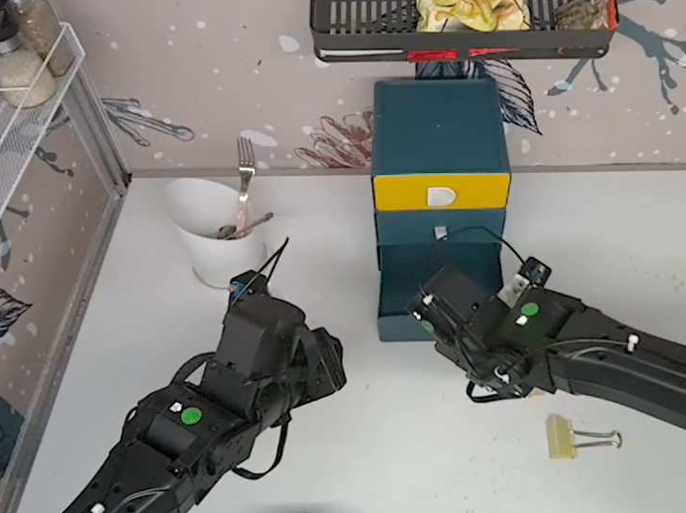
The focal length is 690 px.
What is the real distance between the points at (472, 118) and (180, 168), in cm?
58.3
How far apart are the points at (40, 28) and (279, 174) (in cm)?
47.3
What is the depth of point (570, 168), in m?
1.253
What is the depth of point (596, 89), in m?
1.183
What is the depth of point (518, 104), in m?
1.202
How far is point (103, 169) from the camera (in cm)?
122.7
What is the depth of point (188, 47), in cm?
109.9
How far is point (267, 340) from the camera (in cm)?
58.4
